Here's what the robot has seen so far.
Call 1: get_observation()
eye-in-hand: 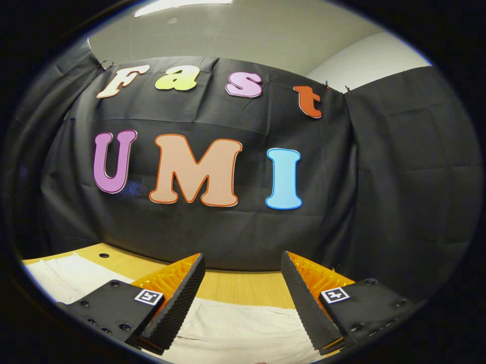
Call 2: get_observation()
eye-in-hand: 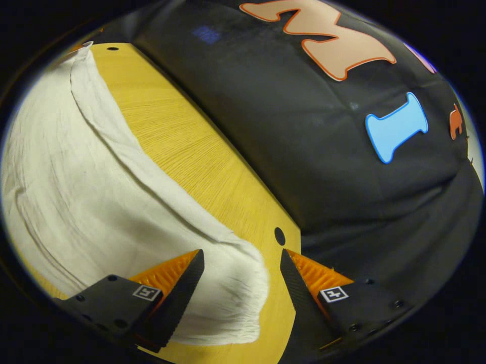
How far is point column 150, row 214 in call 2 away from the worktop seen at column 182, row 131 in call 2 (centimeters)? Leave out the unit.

21.2

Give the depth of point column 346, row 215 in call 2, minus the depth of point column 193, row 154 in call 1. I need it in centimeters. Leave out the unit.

-13.2

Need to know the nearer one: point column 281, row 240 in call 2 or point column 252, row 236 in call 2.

point column 252, row 236 in call 2

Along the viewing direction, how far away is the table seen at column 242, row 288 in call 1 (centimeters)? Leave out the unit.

48.3

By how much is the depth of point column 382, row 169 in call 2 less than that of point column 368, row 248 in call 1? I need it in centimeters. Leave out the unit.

25.8

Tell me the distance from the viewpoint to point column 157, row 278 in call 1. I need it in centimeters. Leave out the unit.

8.8

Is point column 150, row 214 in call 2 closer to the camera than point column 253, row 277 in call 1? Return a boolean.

True

